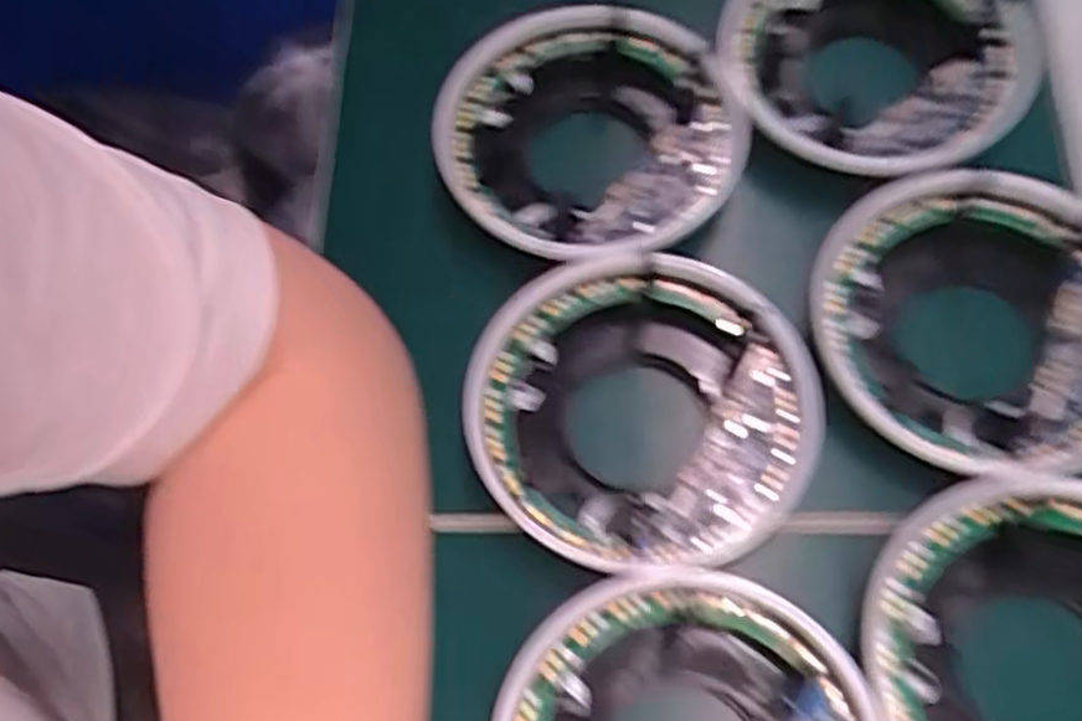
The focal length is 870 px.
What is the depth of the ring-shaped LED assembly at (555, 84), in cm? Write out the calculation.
Edge pixels: (430, 131), (750, 131)
Actual size ≈ 14.5 cm
Size in the image = 750 - 430 = 320 px
Depth = focal length · actual size / size in the image = 870 · 14.5 / 320 = 39.4 cm
